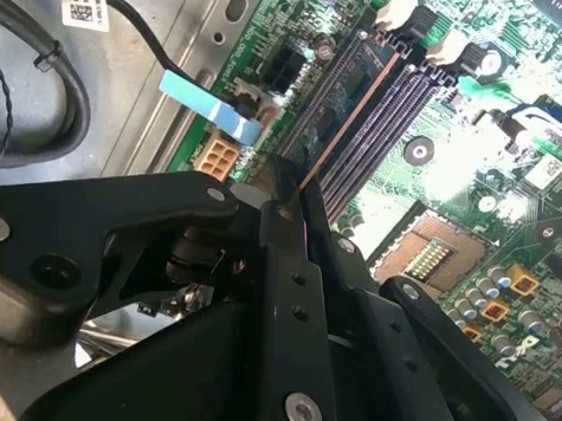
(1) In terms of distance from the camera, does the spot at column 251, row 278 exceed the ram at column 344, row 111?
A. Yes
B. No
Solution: B
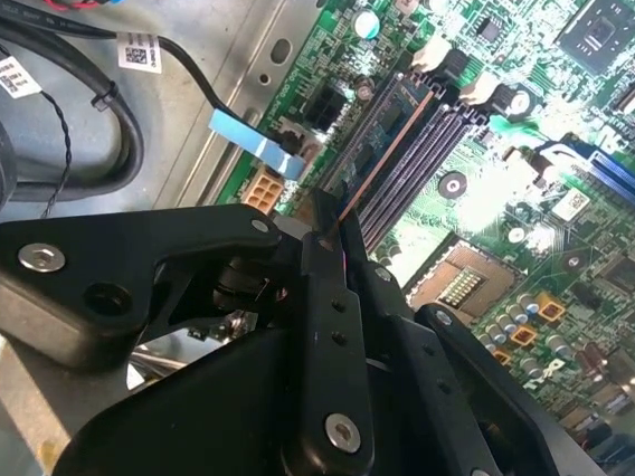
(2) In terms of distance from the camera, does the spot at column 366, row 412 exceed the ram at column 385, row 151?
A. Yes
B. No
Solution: B
